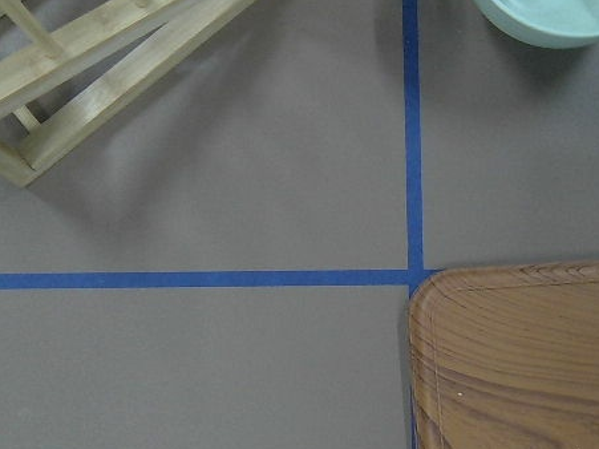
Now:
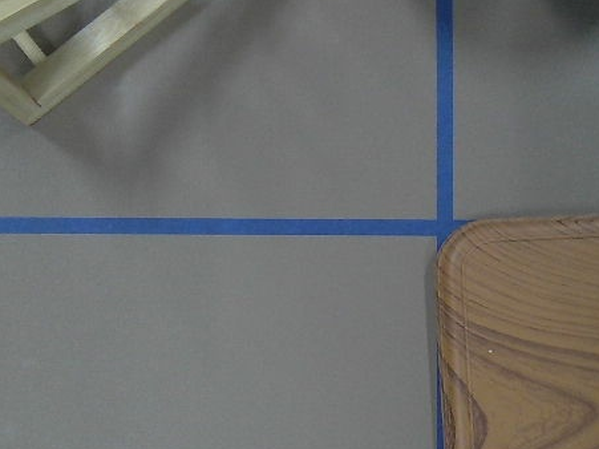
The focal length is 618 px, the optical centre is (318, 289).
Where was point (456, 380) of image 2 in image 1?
[428, 422]
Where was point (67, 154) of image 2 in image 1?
[59, 214]
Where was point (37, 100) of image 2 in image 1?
[32, 165]
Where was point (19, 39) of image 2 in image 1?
[15, 111]
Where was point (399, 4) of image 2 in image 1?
[369, 69]
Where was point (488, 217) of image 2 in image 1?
[456, 266]
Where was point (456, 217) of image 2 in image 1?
[426, 267]
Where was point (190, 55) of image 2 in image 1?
[175, 119]
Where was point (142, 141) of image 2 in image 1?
[131, 200]
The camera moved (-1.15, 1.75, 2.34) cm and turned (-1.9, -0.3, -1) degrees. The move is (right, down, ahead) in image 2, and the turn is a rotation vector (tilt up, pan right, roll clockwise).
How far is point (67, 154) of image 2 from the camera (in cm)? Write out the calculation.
Match in image 1: (59, 214)
Lens distortion: small
Without the rotation = (59, 214) rotated by (1.9, 0.3, 1) degrees = (63, 189)
Parallax in y = 189 − 154 = 35 px
Pixels from centre = 189 − 289 = -100 px
Depth = (focal length × move down − pixels from centre × move ahead) ÷ parallax = (618 × 1.75 − (-100) × 2.34) ÷ 35 = (1081.5 − (-234)) ÷ 35 = 1315.5 ÷ 35 = 37.6 cm
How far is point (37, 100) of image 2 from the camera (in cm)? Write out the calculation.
Match in image 1: (32, 165)
Lens distortion: small
Without the rotation = (32, 165) rotated by (1.9, 0.3, 1) degrees = (36, 139)
Parallax in y = 139 − 100 = 39 px
Pixels from centre = 139 − 289 = -150 px
Depth = (focal length × move down − pixels from centre × move ahead) ÷ parallax = (618 × 1.75 − (-150) × 2.34) ÷ 39 = (1081.5 − (-351)) ÷ 39 = 1432.5 ÷ 39 = 36.7 cm
